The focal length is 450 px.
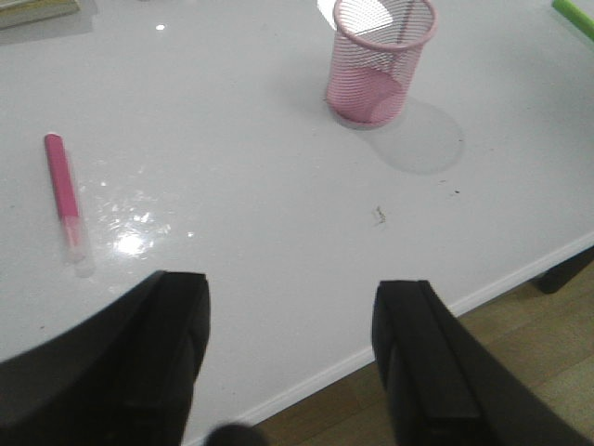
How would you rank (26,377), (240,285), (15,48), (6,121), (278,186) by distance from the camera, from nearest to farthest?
(26,377) < (240,285) < (278,186) < (6,121) < (15,48)

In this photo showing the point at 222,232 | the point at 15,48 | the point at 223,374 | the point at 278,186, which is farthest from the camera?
the point at 15,48

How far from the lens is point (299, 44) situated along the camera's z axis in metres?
0.509

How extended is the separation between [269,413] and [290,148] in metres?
0.229

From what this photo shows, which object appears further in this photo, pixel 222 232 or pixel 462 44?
pixel 462 44

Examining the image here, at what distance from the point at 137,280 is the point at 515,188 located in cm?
33.7

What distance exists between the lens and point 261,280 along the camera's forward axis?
362 millimetres

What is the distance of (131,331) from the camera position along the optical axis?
8.7cm

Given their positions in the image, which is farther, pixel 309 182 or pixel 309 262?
pixel 309 182

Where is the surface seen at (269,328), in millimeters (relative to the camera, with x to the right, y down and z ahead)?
(-21, 94, 341)

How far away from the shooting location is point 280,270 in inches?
14.42

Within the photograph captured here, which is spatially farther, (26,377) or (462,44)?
(462,44)

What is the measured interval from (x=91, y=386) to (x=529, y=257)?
1.250 ft

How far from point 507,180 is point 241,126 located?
0.833 feet

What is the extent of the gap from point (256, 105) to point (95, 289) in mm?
227

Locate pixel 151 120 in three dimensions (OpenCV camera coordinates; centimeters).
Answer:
(-14.2, -8.0, 44.5)

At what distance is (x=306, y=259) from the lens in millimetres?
372

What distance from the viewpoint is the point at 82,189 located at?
15.77 inches

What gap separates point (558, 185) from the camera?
0.420 meters

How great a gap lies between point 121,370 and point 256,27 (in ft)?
1.629

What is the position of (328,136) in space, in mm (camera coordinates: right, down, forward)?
(29, -64, 441)

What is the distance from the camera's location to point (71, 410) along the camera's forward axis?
0.068 metres

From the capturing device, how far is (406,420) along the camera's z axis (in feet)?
0.277
